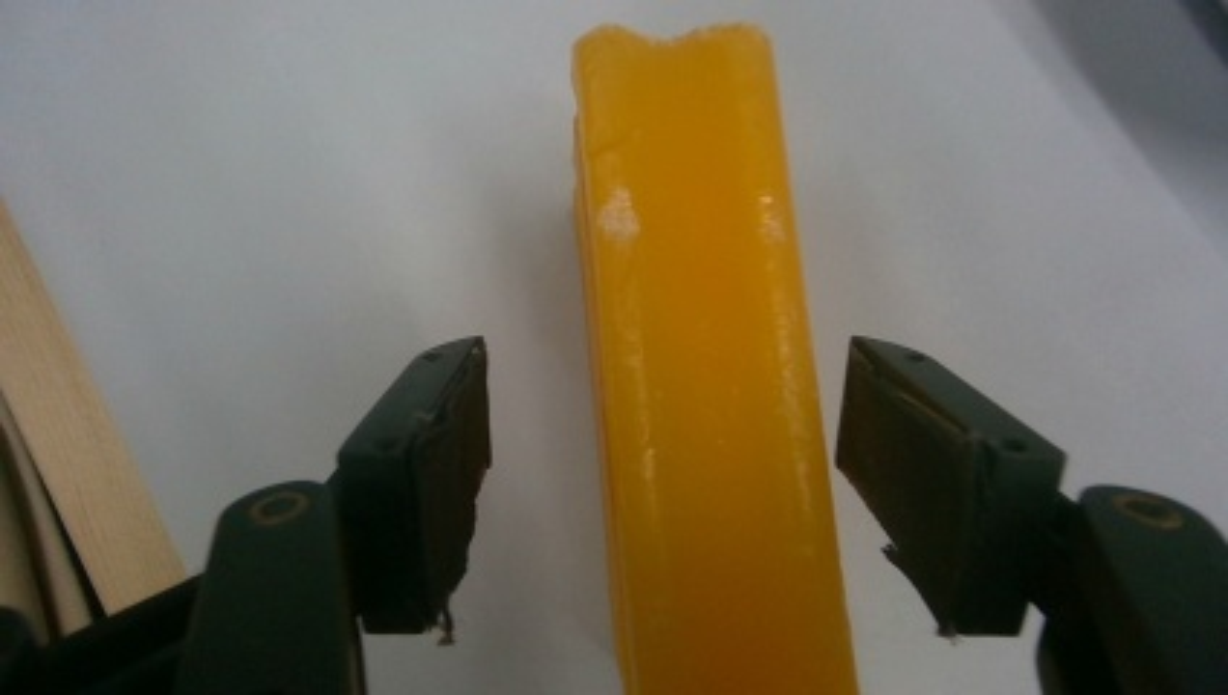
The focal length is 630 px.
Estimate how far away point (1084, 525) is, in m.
0.063
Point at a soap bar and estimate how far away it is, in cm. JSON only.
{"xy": [731, 618], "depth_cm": 8.5}
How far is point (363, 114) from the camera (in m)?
0.155
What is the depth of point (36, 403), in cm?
14.3
